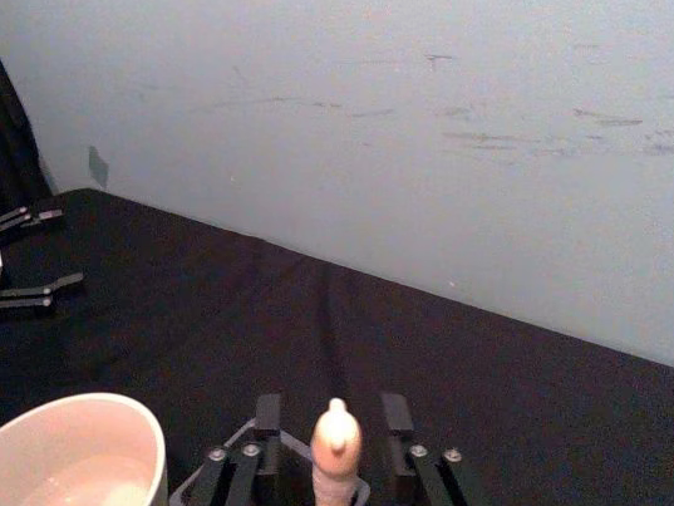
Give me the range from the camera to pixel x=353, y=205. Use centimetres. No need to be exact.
51 centimetres

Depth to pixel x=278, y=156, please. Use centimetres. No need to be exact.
54 centimetres

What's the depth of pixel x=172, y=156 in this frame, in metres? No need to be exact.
0.66 metres

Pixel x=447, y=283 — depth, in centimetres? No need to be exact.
48 centimetres

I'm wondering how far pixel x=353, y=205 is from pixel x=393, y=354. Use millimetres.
165 millimetres

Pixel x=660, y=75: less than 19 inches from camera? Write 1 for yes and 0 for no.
1

